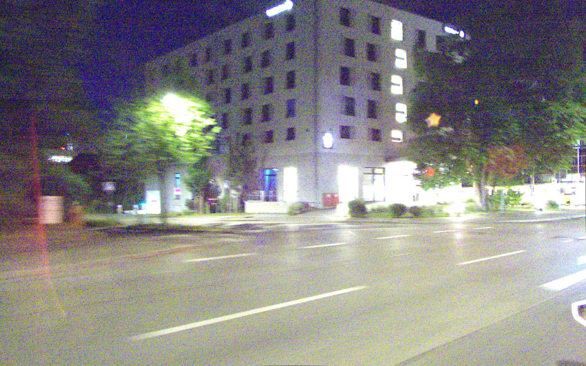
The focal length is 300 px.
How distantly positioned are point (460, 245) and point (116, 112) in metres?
17.1

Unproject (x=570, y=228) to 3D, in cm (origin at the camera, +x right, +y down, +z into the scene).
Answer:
(1106, 166, 1207)

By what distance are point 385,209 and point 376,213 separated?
2952 millimetres

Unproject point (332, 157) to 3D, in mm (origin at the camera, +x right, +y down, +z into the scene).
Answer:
(3563, -2531, 29033)

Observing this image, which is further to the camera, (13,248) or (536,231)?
(536,231)

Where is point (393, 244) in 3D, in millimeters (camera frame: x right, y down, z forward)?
(2681, 1558, 8158)

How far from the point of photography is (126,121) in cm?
1687

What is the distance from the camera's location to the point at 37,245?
7665 millimetres

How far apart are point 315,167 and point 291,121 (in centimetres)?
529

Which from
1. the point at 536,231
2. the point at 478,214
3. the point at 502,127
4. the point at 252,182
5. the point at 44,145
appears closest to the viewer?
the point at 44,145

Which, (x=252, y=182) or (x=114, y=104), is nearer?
(x=114, y=104)

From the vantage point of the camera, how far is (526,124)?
18737 mm

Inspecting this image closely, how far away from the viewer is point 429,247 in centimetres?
783

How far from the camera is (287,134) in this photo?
3143cm

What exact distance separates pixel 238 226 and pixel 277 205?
1395 cm

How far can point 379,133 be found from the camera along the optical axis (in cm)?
3148

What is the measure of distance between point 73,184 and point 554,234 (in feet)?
84.5

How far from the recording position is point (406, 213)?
64.9 ft

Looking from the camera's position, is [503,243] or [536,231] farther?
[536,231]

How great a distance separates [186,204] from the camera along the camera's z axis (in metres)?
40.1

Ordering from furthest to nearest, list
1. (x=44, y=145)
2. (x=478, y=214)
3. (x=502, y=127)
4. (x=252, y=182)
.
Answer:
(x=252, y=182) → (x=478, y=214) → (x=502, y=127) → (x=44, y=145)

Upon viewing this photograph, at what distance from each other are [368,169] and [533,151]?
15.6 meters

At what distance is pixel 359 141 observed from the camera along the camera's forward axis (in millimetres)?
30351
